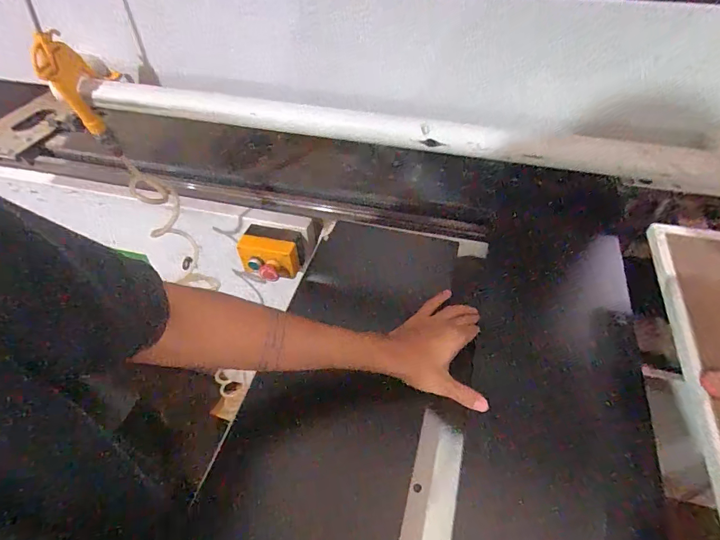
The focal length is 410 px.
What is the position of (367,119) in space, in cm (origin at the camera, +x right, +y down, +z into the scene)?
(0.8, -16.1, 44.0)

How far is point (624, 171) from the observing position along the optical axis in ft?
1.355

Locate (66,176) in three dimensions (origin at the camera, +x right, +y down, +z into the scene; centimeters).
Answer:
(-63.5, -20.3, 89.1)

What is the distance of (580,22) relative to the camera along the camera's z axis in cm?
39.1

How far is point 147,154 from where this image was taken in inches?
34.70

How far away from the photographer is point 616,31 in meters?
0.386

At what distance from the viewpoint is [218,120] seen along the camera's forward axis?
0.483 m

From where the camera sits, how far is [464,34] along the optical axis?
0.434m

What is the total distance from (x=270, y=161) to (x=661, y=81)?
65.5 centimetres

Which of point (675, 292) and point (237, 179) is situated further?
point (237, 179)

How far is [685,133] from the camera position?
0.441 metres

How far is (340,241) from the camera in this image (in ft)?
2.355

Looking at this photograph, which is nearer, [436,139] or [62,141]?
[436,139]

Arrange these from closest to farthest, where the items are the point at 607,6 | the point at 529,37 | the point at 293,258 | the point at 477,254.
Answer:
the point at 607,6, the point at 529,37, the point at 477,254, the point at 293,258

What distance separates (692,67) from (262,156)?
0.685 m

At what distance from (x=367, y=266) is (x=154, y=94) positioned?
1.232 feet

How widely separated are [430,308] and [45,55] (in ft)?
1.753

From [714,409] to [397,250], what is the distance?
0.428 metres

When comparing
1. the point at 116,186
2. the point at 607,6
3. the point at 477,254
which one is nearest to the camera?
the point at 607,6

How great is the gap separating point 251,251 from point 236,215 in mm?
90

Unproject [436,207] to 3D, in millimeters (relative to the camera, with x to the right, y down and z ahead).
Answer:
(147, -120, 792)

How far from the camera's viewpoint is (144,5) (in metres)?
0.514

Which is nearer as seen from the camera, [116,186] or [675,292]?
[675,292]
